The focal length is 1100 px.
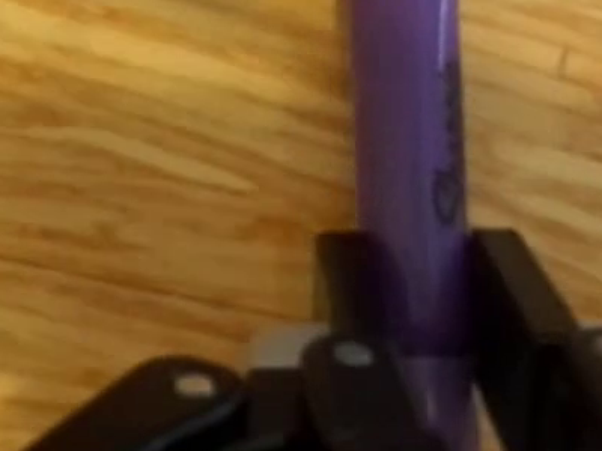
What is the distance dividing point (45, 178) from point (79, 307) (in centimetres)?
2.3

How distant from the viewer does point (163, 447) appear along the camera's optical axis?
0.11 m

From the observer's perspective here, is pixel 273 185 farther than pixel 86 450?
Yes

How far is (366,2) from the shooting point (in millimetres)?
177

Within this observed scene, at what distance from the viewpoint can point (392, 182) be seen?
0.17 m

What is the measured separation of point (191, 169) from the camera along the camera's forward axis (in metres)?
0.19

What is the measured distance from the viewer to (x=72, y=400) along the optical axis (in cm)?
18.3

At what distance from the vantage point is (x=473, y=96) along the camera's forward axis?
0.20m

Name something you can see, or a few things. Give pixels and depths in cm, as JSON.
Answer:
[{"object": "purple marker", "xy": [405, 53], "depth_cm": 17.4}]

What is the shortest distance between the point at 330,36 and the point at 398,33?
22 mm

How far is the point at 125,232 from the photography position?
0.19m

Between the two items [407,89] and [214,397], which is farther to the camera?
[407,89]

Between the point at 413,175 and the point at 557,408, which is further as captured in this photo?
the point at 413,175

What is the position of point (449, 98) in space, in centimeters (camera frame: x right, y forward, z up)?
(2.3, 17.5, 2.0)

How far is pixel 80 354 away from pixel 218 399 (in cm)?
7.1

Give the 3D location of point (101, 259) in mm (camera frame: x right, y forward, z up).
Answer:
(-34, 185, -6)

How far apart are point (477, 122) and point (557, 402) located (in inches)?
2.88

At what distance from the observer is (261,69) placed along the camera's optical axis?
0.628 feet
